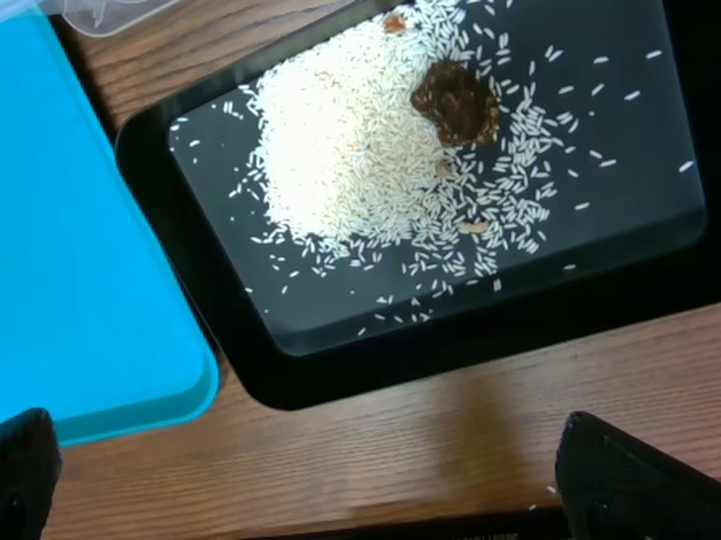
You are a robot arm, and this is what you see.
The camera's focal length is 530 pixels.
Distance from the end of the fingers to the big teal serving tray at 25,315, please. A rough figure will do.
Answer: 13 inches.
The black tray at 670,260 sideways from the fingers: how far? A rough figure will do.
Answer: Right by 7 inches.
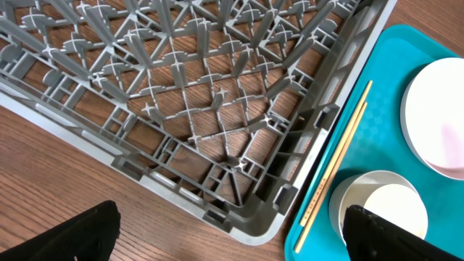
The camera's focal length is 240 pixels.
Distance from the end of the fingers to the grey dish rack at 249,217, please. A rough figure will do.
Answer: 7 inches.
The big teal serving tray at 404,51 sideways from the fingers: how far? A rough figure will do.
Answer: Right by 11 inches.
